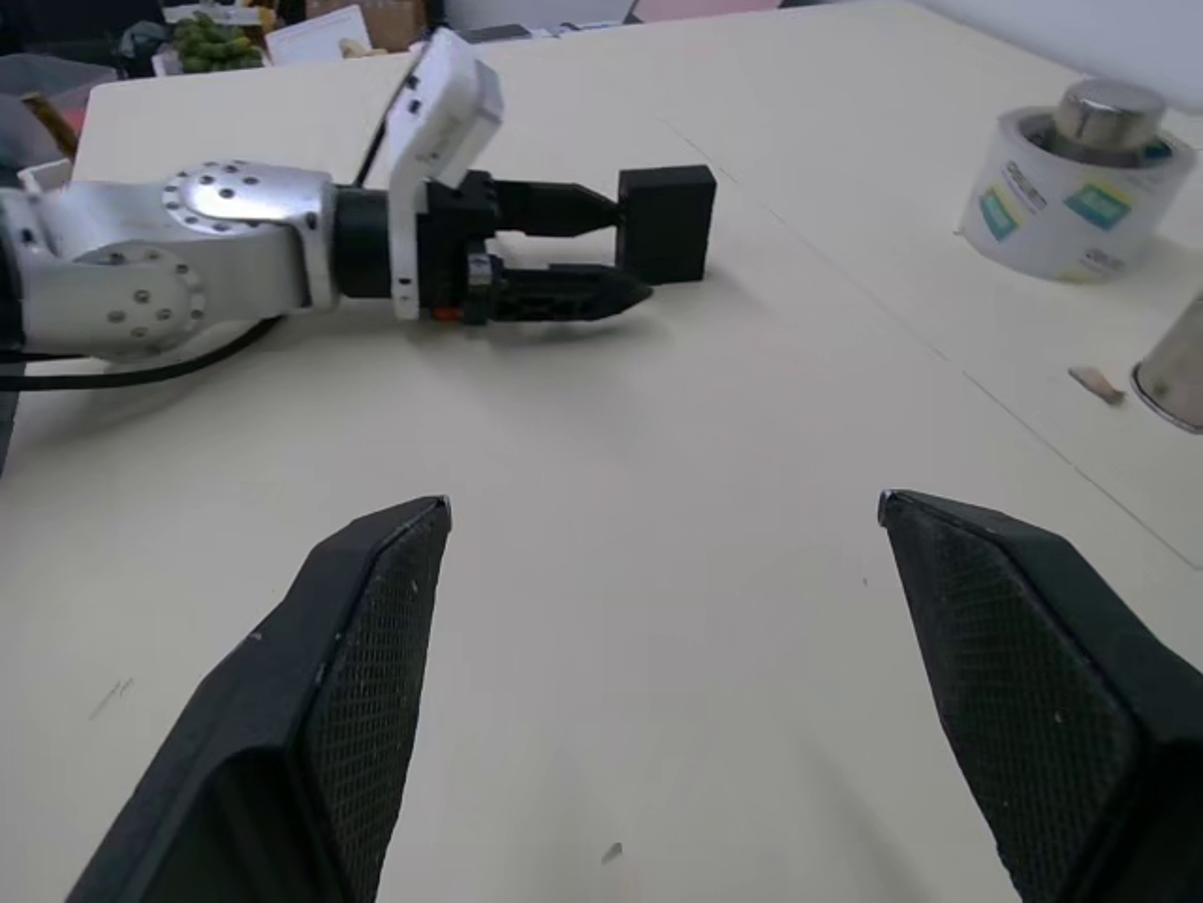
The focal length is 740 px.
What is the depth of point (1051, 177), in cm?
36.0
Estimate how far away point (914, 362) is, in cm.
34.9
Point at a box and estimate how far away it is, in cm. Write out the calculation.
Location: (668, 221)
Endpoints: (666, 168), (666, 283)
Size in pixels = 283 − 168 = 115 px
Physical size ≈ 5.5 cm
Depth = focal length × physical size / size in pixels = 740 × 5.5 / 115 = 35.4 cm
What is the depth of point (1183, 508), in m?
0.286
